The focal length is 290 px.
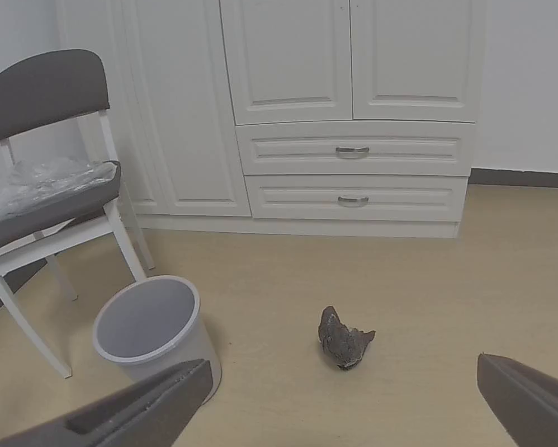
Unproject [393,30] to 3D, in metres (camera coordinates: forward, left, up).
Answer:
(0.684, -0.303, 0.553)

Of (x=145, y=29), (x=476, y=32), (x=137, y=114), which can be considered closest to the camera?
(x=476, y=32)

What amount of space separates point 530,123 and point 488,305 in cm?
108.4

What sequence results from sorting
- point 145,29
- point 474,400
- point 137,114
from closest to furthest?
point 474,400 → point 145,29 → point 137,114

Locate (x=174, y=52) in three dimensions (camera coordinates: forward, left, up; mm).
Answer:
(904, 377, 572)

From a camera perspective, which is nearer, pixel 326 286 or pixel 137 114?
pixel 326 286

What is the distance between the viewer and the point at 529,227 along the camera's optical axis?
93.2 cm

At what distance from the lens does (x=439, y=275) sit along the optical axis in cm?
82.3

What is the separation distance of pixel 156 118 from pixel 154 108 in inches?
1.53

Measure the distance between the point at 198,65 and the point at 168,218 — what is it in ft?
2.225

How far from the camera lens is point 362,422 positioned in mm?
507

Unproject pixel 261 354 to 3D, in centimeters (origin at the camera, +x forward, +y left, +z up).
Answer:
(70.8, 5.1, -32.9)

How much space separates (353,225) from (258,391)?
0.669 m

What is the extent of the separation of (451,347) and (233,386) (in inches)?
21.06

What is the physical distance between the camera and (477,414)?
0.445m

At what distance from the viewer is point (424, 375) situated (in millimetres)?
562

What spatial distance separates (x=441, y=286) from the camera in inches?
30.85

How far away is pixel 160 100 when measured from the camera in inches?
40.00

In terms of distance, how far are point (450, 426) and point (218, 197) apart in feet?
3.448

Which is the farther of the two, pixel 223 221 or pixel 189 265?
pixel 223 221

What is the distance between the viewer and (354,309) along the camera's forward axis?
782 mm

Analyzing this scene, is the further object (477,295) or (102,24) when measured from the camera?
(102,24)

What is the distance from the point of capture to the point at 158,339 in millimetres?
690
